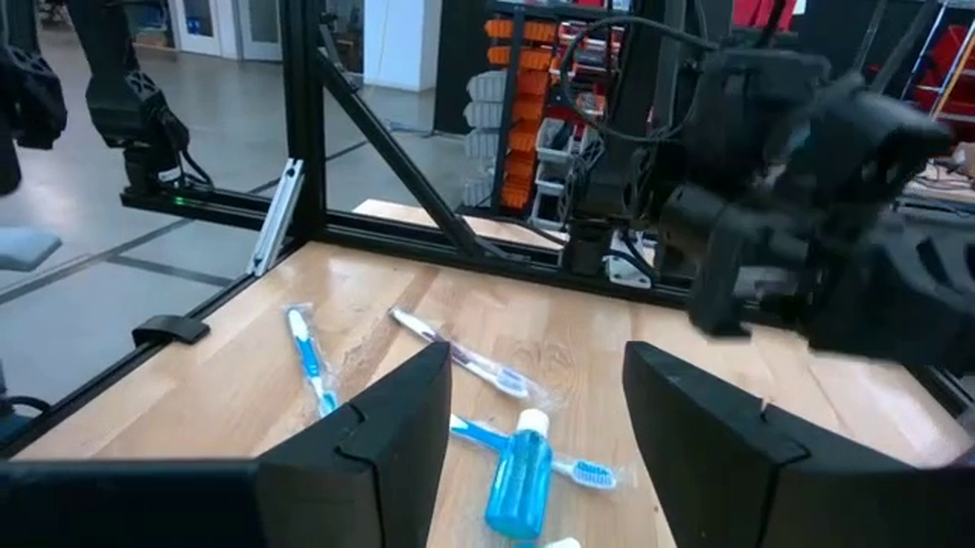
If the gripper needs to retreat from the toothbrush at pixel (590, 474), does it go right or left from the camera's viewpoint?
left

If a perception system reported the toothbrush at pixel (590, 474)'s side relative to the gripper in the camera view with left and right swapped by a bug, which side would it report, left or right?
left

